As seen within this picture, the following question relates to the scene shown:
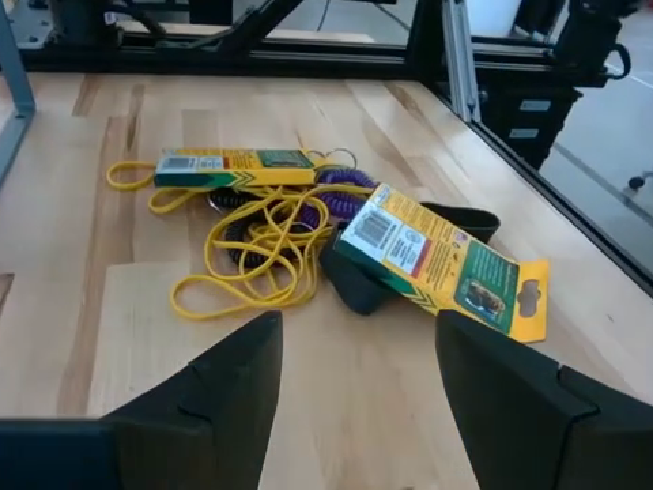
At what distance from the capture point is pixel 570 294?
26.6cm

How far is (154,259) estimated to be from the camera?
0.243 metres

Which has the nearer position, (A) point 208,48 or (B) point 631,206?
(A) point 208,48

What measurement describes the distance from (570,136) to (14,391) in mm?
2876

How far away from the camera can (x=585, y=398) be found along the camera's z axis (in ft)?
0.209

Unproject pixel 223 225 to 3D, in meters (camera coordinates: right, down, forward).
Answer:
(-0.060, -0.012, 0.259)

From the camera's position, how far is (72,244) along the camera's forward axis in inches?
9.61

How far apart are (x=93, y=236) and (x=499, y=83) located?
498 mm

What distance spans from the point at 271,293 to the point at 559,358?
0.154 metres

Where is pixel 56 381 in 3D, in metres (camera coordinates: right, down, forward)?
(-0.113, 0.057, 0.181)

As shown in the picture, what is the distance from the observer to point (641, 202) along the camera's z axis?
2.070 meters

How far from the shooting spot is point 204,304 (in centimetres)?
22.4

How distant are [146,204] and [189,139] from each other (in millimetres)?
91

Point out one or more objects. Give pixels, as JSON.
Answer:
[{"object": "purple coiled ring", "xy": [340, 193]}]

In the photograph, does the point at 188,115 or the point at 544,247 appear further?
the point at 188,115

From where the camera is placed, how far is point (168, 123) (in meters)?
0.365

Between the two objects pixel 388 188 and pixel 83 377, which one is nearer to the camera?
pixel 83 377

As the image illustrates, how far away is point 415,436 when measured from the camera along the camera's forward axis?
184 millimetres
